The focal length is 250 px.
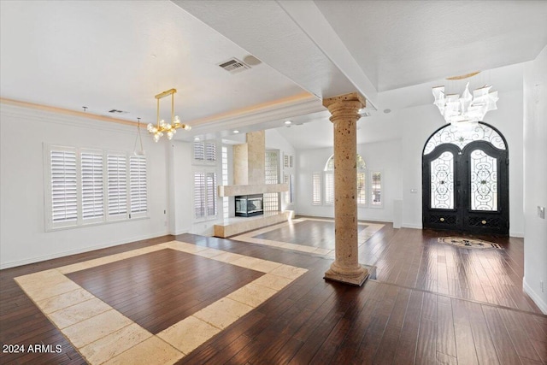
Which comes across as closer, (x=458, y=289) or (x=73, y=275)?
(x=458, y=289)

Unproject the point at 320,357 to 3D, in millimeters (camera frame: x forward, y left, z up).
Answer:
(2062, -392, -1449)

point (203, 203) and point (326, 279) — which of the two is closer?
point (326, 279)

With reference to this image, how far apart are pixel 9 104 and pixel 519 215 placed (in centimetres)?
1117

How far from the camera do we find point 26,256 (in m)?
4.68

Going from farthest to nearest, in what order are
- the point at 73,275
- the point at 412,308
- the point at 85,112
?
the point at 85,112, the point at 73,275, the point at 412,308

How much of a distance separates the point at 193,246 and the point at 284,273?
2680 mm

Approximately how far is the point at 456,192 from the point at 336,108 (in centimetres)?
571

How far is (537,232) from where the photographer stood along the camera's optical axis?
111 inches

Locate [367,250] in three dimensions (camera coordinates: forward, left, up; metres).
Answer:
(5.40, -2.03, -1.48)

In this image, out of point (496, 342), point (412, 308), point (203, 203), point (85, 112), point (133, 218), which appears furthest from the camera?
point (203, 203)

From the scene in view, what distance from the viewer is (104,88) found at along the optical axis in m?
3.97

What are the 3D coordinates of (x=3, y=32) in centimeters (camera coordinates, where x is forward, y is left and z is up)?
(246, 266, 147)

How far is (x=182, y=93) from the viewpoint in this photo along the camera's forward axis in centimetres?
429

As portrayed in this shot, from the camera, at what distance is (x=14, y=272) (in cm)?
427

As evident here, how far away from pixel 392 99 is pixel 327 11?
525 centimetres

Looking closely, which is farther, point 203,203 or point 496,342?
point 203,203

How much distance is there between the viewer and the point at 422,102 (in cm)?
693

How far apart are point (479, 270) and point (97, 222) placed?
24.4 feet

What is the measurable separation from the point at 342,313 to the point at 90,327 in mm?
2655

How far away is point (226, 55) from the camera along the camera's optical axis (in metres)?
3.02

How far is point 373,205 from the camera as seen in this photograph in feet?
32.0

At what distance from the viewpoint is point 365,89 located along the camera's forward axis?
3.41 meters
